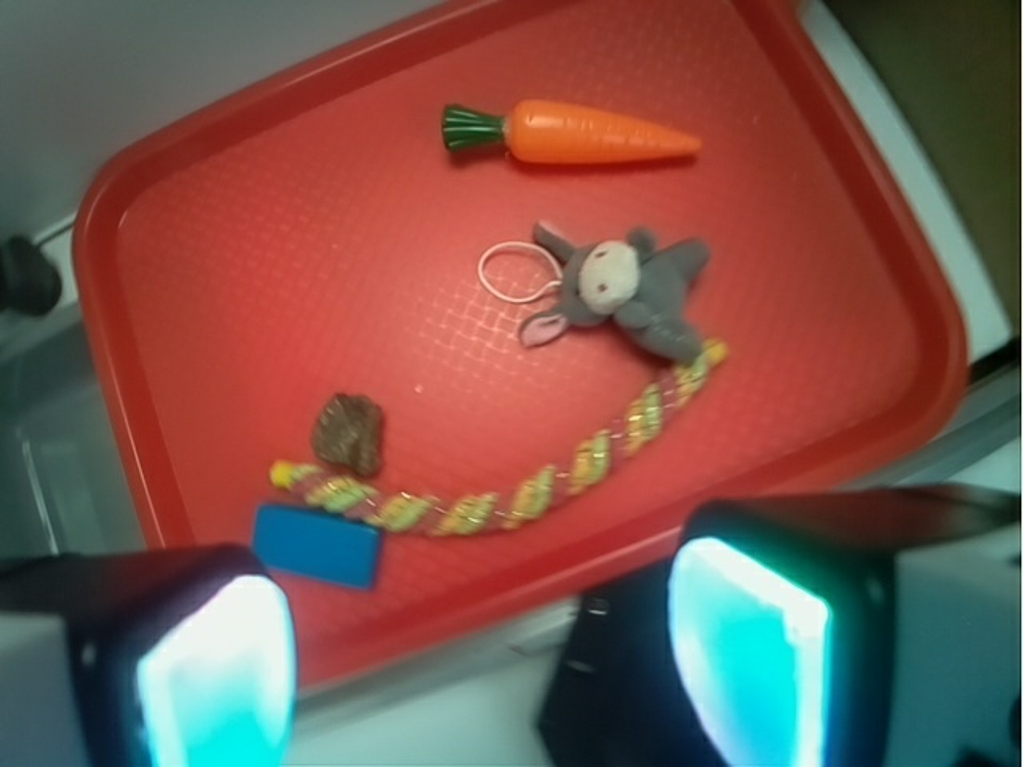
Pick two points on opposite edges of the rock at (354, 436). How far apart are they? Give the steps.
Physical span ≈ 3.2 cm
Edges: (312, 433), (382, 438)
Apparent span = √((382 − 312)² + (438 − 433)²) = 70 px
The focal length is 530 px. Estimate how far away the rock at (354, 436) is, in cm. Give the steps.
Distance = focal length × physical span / apparent span = 530 × 3.2 / 70 = 24.2 cm
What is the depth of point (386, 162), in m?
0.278
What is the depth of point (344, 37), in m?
0.277
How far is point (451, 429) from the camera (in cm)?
25.9
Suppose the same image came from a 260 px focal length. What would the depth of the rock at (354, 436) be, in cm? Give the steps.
Distance = focal length × physical span / apparent span = 260 × 3.2 / 70 = 11.9 cm
